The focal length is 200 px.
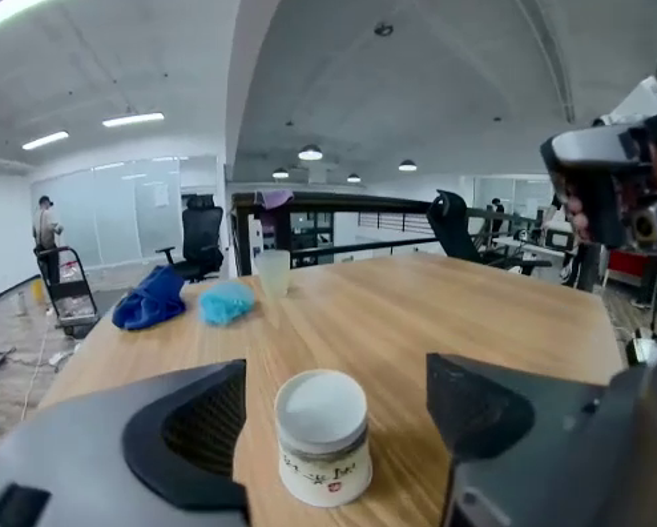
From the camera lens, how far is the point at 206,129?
12.177 feet

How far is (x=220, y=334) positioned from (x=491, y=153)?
20.587 ft

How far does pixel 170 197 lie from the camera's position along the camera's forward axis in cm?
384.2

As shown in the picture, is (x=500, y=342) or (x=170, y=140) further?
(x=170, y=140)

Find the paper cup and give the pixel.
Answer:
[323,437]

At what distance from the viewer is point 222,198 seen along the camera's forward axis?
14.412ft

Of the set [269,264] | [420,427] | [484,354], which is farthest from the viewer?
[269,264]

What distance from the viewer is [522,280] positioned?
49.7cm

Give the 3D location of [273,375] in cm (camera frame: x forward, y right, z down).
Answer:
(22.6, -6.9, 13.9)

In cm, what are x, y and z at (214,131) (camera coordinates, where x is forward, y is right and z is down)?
(380.4, -265.1, -304.6)

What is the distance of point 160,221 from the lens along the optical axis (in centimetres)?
383.0

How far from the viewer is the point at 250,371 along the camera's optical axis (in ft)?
0.76

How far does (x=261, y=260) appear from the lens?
1.427 ft

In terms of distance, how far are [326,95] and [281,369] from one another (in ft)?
14.37

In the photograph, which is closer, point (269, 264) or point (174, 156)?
point (269, 264)

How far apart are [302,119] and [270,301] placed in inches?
194.22

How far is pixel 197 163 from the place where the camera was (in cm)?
414.1

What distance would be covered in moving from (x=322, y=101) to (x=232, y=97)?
97.53 inches
